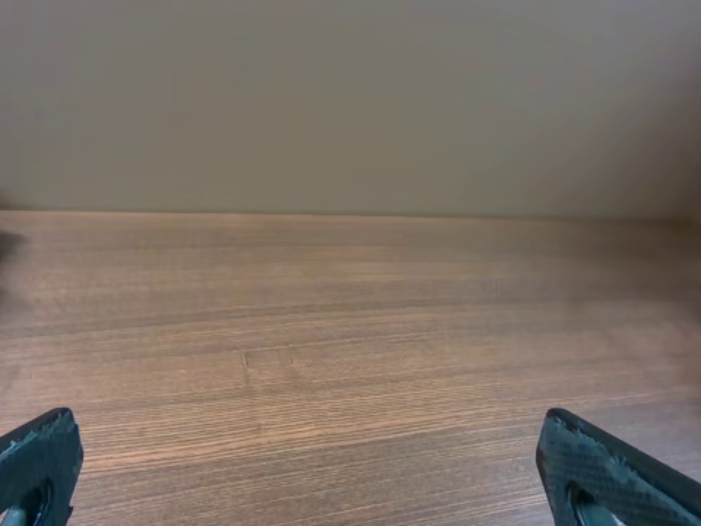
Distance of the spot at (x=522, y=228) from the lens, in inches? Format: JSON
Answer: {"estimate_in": 29.3}
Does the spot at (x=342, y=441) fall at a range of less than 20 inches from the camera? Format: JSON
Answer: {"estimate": true}
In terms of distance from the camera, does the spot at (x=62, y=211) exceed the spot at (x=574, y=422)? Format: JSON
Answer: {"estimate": true}
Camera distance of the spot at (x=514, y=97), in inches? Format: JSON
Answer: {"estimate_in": 25.6}
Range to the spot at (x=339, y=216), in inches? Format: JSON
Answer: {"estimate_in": 26.2}
